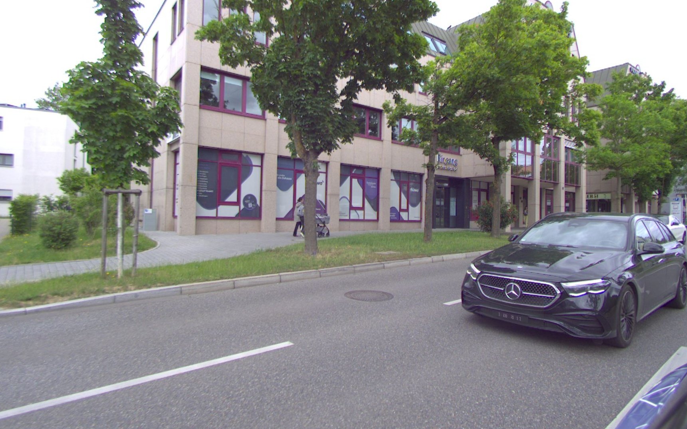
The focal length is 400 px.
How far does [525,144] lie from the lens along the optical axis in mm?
26735

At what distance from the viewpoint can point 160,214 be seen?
1882 cm

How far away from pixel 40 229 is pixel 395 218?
17.4 m

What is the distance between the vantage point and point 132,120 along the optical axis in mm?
7441

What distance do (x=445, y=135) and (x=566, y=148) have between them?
17.4 meters

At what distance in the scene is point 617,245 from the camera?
233 inches

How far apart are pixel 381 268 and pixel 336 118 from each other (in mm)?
3935

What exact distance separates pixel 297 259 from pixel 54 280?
185 inches

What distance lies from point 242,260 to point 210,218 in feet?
27.7

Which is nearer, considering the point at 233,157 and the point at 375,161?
the point at 233,157

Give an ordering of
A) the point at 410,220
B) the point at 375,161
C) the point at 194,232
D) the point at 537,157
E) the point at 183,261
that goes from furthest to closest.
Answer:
1. the point at 537,157
2. the point at 410,220
3. the point at 375,161
4. the point at 194,232
5. the point at 183,261

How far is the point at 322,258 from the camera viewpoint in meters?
9.96

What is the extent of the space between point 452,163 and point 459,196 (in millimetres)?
2391

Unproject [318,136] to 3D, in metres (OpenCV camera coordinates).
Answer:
(-0.68, -2.03, 10.73)

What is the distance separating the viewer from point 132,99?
7472 millimetres

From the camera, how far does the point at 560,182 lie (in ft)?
97.4

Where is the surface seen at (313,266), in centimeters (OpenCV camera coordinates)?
(-65, 110, 871)

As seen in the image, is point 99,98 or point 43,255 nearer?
point 99,98

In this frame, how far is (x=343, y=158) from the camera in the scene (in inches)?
834

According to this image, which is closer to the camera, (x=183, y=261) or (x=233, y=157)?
(x=183, y=261)

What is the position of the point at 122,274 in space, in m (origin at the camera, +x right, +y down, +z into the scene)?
(-4.31, 1.12, 7.69)

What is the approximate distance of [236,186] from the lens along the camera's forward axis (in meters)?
17.8

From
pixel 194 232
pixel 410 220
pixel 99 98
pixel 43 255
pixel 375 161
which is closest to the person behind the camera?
pixel 99 98
